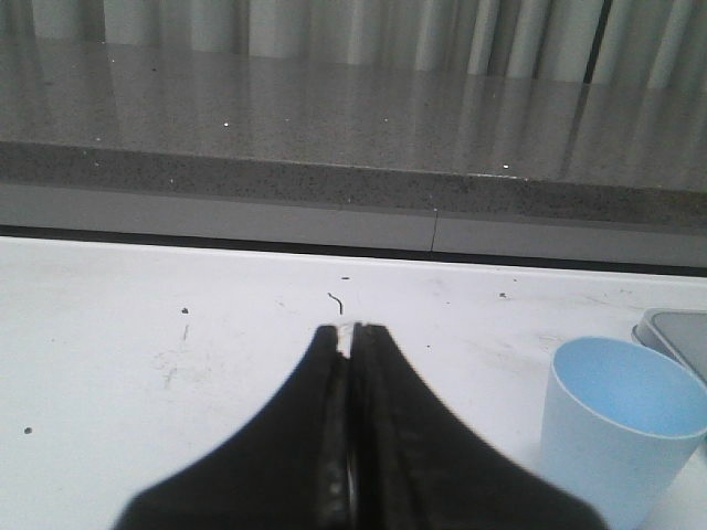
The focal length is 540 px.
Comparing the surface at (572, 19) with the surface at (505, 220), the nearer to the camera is the surface at (505, 220).
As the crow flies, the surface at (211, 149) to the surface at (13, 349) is 0.237m.
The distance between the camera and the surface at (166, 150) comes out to 0.507m.
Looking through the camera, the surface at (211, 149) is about 0.520m away.
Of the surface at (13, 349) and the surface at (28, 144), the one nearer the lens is the surface at (13, 349).
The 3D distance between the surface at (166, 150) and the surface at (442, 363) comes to 0.315m.
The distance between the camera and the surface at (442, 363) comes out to 0.406m.
